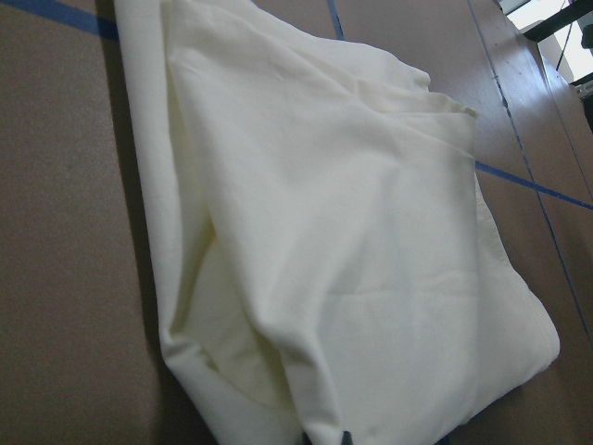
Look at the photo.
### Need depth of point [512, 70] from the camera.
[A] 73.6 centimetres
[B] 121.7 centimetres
A

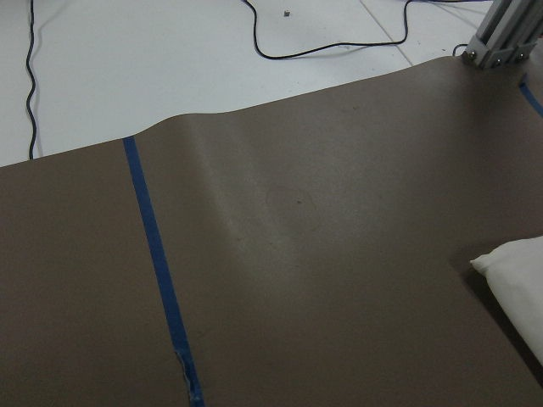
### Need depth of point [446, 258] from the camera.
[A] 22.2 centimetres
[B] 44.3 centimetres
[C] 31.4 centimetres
C

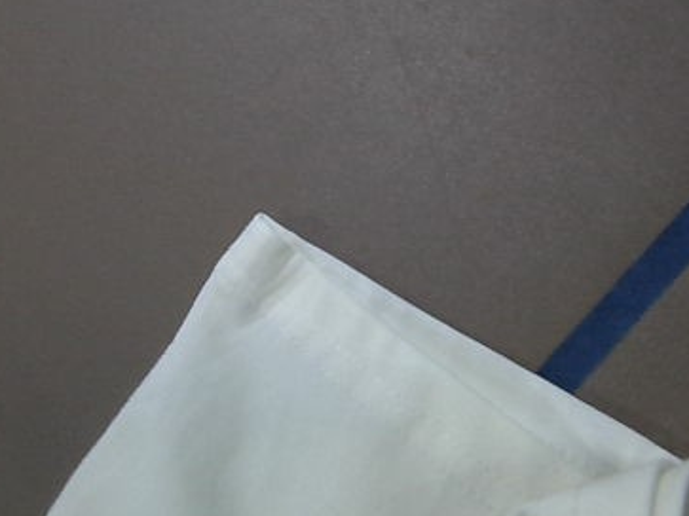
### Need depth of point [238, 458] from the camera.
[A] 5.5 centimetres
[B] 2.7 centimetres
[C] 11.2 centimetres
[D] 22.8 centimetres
D

